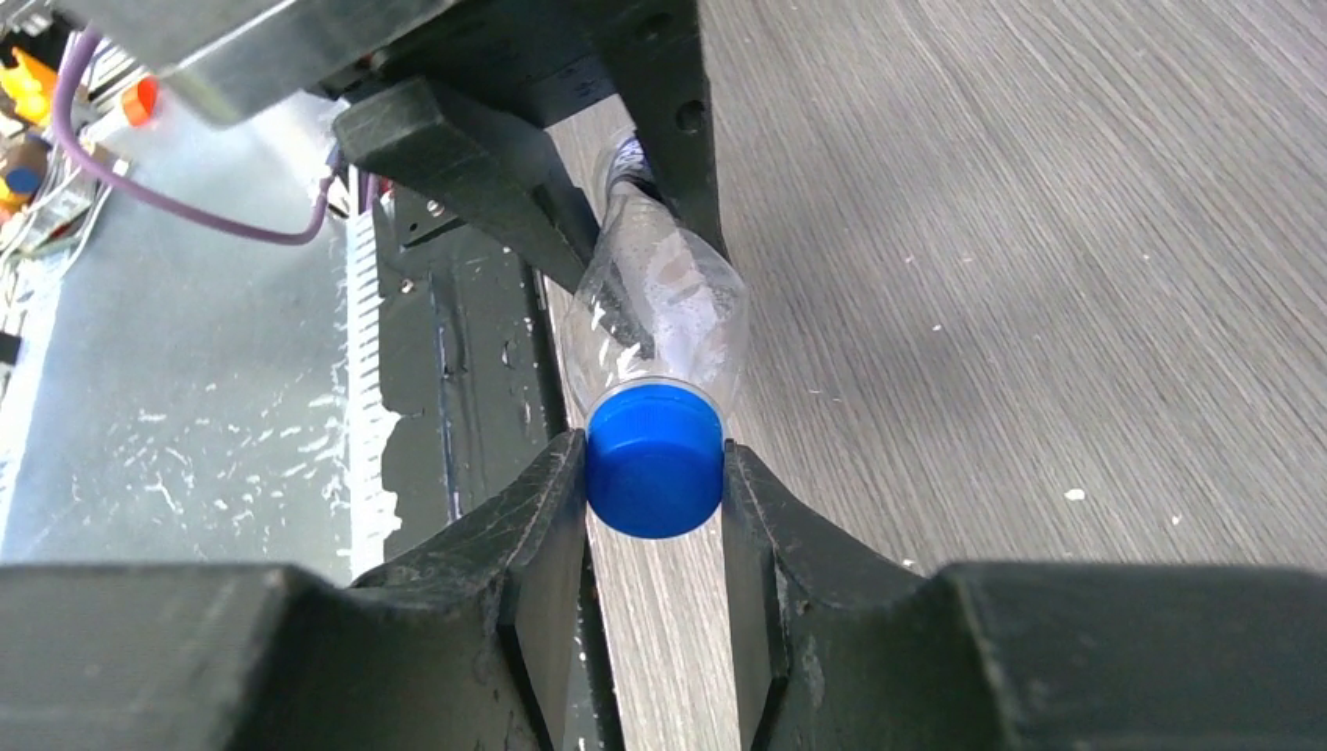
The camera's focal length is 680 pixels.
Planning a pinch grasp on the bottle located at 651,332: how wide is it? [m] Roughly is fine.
roughly 0.05 metres

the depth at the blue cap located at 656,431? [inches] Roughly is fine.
5 inches or so.

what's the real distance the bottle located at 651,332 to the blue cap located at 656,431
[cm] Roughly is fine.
I get 3 centimetres.

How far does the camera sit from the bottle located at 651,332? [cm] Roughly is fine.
Somewhere near 16 centimetres.

